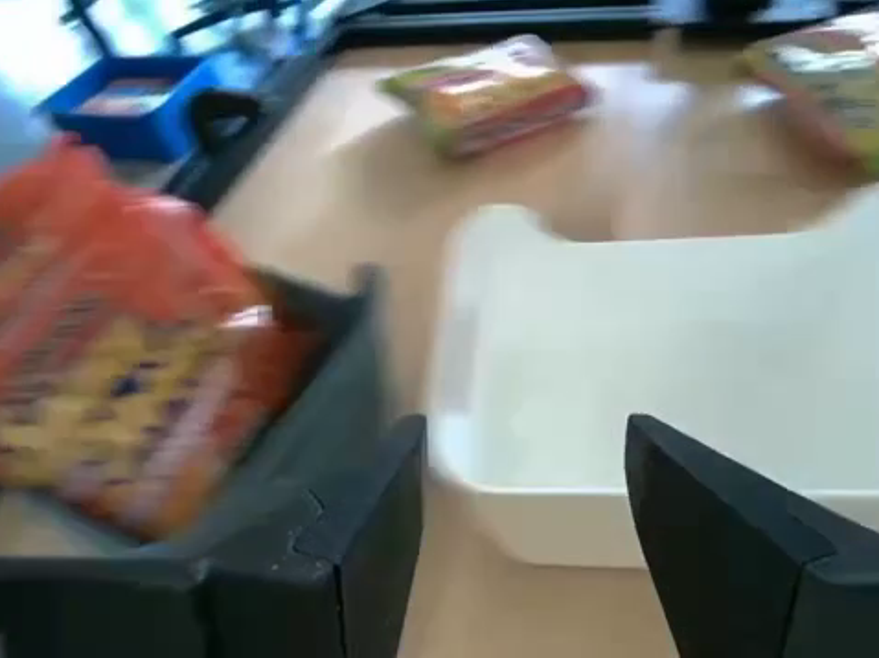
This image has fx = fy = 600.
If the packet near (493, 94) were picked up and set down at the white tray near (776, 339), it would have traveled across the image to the right.
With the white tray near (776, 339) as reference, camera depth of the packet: farther.
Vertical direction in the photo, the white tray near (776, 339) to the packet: up.
